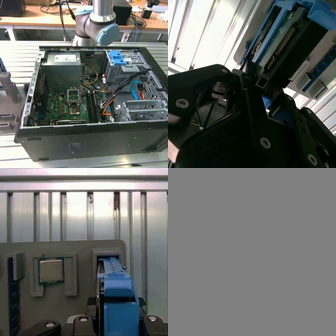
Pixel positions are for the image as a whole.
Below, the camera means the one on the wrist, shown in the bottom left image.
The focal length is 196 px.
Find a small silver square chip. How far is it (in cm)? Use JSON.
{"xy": [51, 270], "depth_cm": 27.3}
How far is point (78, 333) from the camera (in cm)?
9.6
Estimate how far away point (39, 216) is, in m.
0.293
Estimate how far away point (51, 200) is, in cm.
29.4
